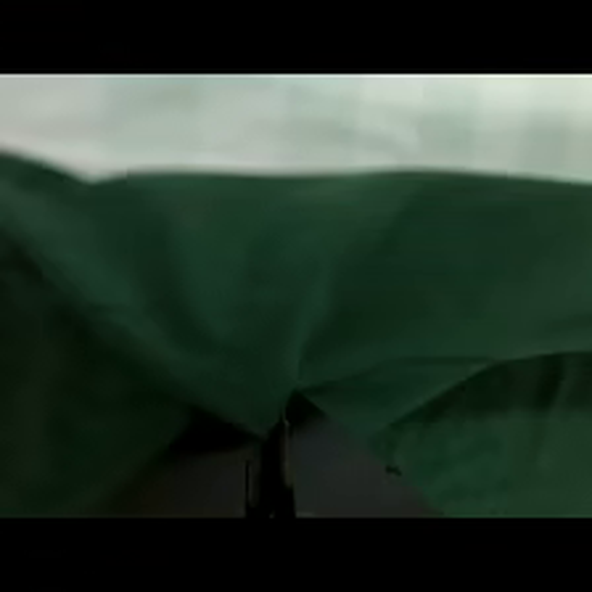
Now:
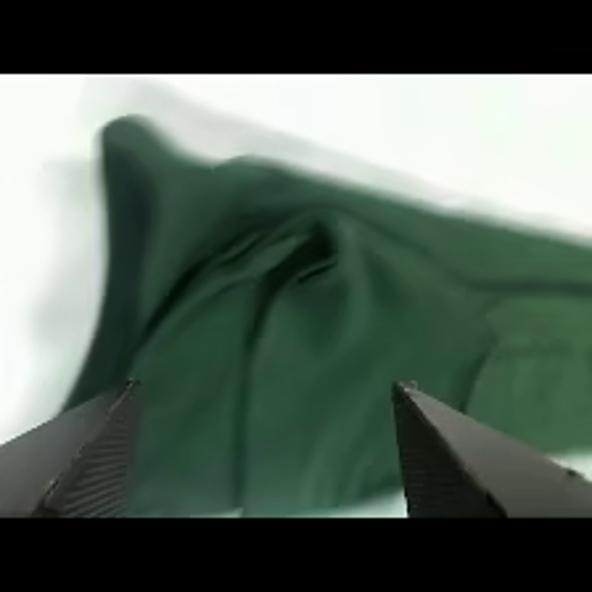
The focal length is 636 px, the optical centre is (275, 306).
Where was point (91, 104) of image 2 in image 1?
out of view
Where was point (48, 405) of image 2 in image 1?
out of view
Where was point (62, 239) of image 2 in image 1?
out of view
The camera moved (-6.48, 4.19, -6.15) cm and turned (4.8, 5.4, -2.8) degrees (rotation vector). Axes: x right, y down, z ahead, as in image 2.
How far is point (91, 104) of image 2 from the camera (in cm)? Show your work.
Match in image 1: out of view, so can't triangulate
Depth by eye ≈ 25.7 cm
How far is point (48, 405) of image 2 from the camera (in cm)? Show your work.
Match in image 1: out of view, so can't triangulate
Depth by eye ≈ 27.0 cm
